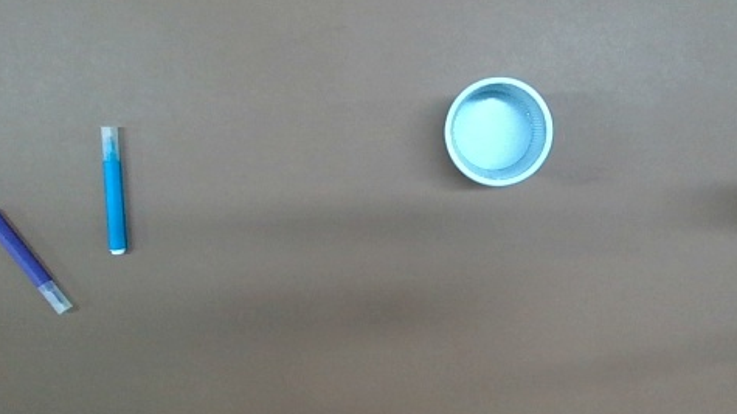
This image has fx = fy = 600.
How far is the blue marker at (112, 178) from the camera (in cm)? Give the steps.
Real span ≈ 13.2 cm
Endpoints: (109, 127), (118, 255)
Span in the image = √((118 - 109)² + (255 - 127)²) = 128 px
Distance from the camera = focal length × real span / span in the image = 600 × 13.2 / 128 = 61.9 cm
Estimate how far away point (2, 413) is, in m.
0.668
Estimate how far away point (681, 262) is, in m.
0.609
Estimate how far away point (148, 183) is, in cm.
61.6
